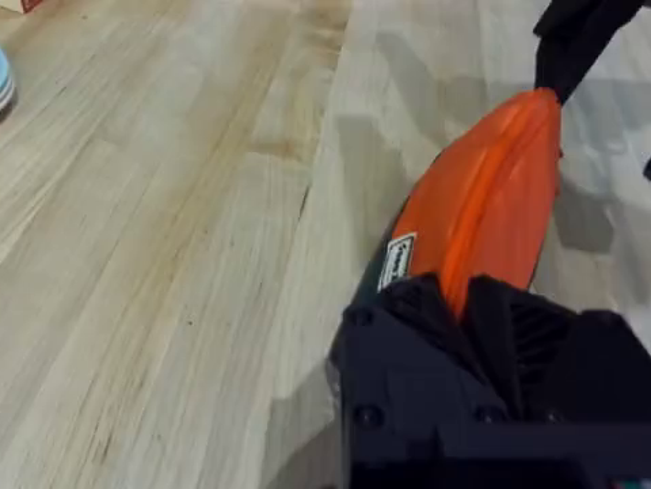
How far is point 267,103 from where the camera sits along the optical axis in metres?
0.37

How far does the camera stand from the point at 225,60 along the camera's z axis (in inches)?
15.17

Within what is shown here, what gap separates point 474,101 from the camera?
433mm

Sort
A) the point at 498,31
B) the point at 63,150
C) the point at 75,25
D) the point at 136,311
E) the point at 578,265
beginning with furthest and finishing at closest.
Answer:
the point at 498,31 > the point at 75,25 > the point at 578,265 > the point at 63,150 > the point at 136,311

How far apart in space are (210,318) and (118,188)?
0.330 feet

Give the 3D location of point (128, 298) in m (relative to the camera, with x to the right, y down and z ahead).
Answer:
(-0.099, 0.027, 0.250)

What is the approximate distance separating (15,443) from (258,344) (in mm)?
109

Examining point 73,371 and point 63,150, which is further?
point 63,150

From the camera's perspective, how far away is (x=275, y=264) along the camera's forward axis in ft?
0.93

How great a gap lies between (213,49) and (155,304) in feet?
0.76

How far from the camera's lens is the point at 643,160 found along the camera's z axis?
0.44 meters

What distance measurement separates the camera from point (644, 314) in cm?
32.7

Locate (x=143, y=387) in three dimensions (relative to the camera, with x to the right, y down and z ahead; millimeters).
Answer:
(-83, 65, 226)

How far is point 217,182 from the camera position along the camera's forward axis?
1.015ft

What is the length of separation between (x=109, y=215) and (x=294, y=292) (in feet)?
0.37

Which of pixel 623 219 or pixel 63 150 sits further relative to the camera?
pixel 623 219

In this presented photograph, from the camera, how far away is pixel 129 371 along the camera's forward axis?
9.03 inches

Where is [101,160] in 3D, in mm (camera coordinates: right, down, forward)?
(-134, -50, 299)

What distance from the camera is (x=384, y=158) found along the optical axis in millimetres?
360

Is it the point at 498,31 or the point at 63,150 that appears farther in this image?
the point at 498,31

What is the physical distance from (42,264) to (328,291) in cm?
14.8

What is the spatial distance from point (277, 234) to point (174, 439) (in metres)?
0.13

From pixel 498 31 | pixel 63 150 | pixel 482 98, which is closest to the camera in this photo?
pixel 63 150
